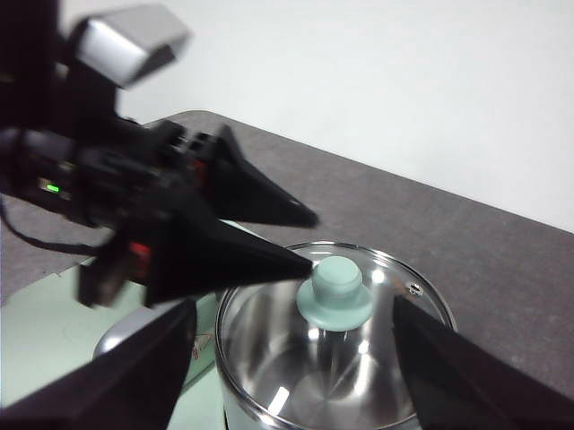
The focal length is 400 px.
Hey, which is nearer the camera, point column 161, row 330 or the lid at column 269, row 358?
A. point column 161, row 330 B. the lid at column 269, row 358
A. point column 161, row 330
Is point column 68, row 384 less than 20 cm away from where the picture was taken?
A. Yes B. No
A. Yes
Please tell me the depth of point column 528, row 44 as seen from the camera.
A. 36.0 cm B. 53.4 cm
B. 53.4 cm
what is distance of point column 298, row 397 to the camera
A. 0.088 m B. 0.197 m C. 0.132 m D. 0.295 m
D. 0.295 m
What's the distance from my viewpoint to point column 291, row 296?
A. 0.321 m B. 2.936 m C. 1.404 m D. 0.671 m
A. 0.321 m
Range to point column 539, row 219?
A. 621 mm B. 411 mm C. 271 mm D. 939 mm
A. 621 mm
